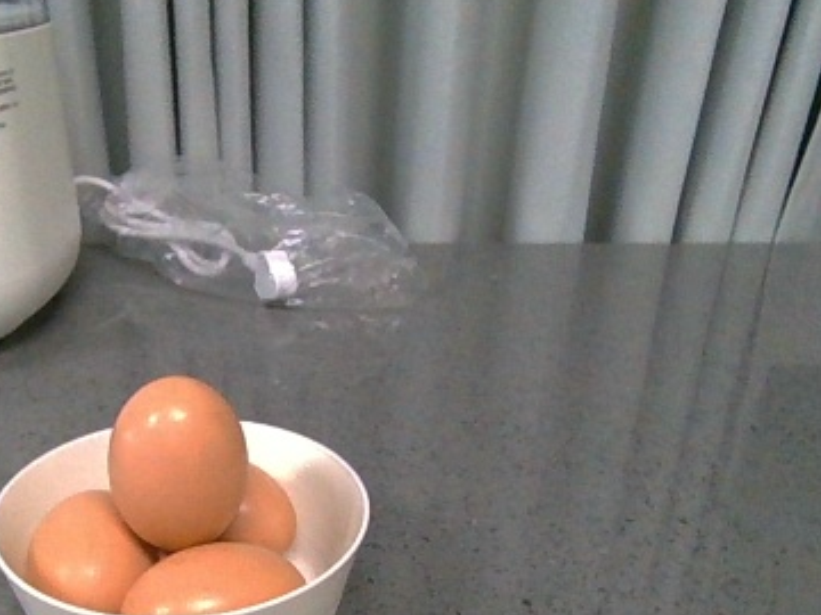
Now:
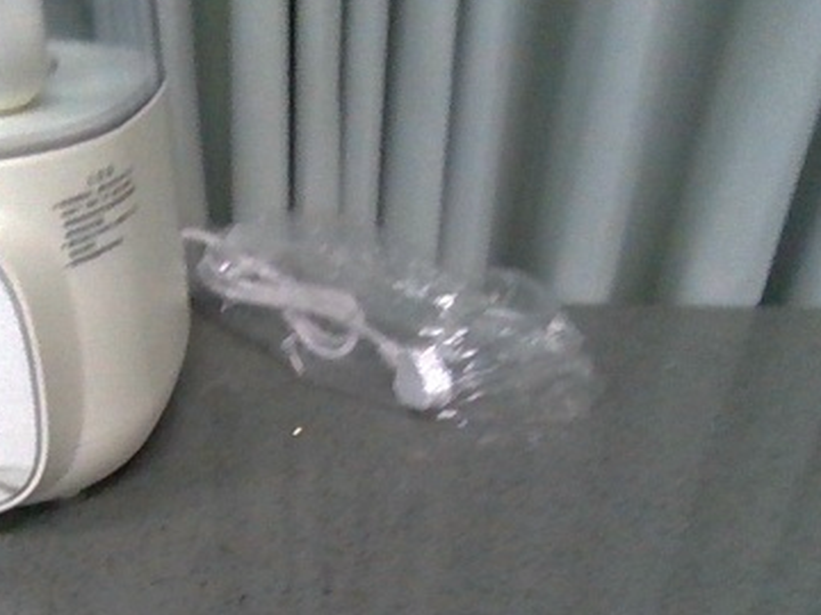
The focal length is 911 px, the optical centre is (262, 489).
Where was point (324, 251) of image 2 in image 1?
[205, 193]
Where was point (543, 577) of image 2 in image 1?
[346, 391]
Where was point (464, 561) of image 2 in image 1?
[284, 384]
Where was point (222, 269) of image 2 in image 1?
[117, 210]
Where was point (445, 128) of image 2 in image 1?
[302, 90]
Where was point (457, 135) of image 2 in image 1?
[312, 96]
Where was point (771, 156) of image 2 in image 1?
[573, 112]
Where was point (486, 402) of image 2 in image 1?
[326, 290]
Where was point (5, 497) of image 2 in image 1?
out of view
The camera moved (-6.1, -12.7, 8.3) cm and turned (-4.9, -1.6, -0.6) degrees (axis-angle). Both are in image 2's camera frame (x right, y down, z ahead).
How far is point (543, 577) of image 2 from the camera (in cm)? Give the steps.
In image 1: (346, 391)
Lens distortion: small
Corrected for the turn = (346, 391) rotated by (4.9, 1.6, 0.6) degrees = (374, 312)
Disparity in y = 312 - 577 = -265 px
Pixels from centre = 312 - 489 = -177 px
Depth = (focal length * move down - pixels from centre * move ahead) / disparity = (911 * (-12.7) - (-177) * 8.3) / (-265) = (-11569.7 - (-1469.1)) / (-265) = -10100.6 / (-265) = 38.1 cm
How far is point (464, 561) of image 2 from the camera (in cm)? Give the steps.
In image 1: (284, 384)
Lens distortion: small
Corrected for the turn = (284, 384) rotated by (4.9, 1.6, 0.6) degrees = (311, 304)
Disparity in y = 304 - 561 = -257 px
Pixels from centre = 304 - 489 = -185 px
Depth = (focal length * move down - pixels from centre * move ahead) / disparity = (911 * (-12.7) - (-185) * 8.3) / (-257) = (-11569.7 - (-1535.5)) / (-257) = -10034.2 / (-257) = 39.0 cm
